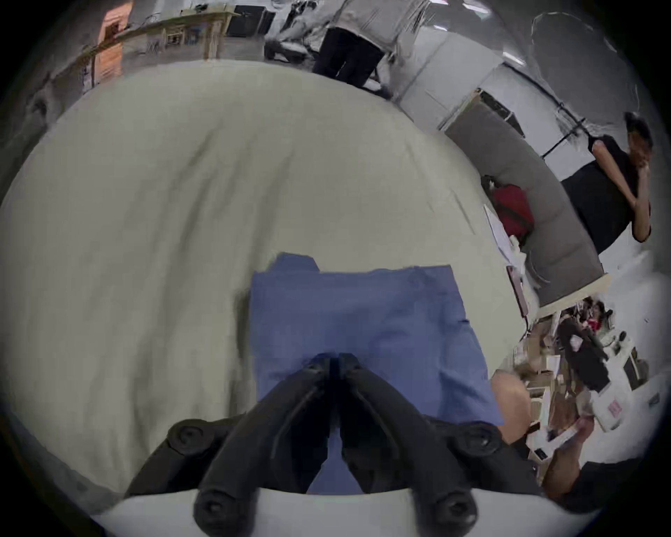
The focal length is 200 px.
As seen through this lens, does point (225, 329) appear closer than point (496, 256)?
Yes

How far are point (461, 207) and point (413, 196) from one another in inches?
8.55

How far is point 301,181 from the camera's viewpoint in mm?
235

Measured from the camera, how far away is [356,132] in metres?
0.376

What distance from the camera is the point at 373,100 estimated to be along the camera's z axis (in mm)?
637

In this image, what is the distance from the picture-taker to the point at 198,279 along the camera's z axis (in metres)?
0.141

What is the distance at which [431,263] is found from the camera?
27.9 cm

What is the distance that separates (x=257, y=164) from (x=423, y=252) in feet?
0.869

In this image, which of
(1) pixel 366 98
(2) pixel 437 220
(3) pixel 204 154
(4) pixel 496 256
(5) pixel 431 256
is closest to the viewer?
(3) pixel 204 154

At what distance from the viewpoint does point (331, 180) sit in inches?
10.24

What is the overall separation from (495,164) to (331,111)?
862mm

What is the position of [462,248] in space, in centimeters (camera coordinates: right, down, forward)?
(25.7, -4.1, 35.1)

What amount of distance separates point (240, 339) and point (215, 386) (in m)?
0.043

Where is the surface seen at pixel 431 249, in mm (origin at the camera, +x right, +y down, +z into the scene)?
(153, -31, 294)

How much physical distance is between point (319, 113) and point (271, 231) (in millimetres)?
361

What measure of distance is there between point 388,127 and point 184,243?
614 millimetres

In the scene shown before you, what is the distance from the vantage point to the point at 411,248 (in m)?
0.272

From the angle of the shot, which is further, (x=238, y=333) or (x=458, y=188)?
(x=458, y=188)

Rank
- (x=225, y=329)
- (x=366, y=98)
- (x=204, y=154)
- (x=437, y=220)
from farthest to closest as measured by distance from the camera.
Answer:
(x=366, y=98) > (x=437, y=220) > (x=204, y=154) > (x=225, y=329)

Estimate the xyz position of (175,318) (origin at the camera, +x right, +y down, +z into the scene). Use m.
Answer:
(-0.127, 0.039, 0.121)

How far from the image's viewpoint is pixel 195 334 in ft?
0.408

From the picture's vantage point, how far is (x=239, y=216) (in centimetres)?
18.1

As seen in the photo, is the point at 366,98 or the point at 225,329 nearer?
the point at 225,329
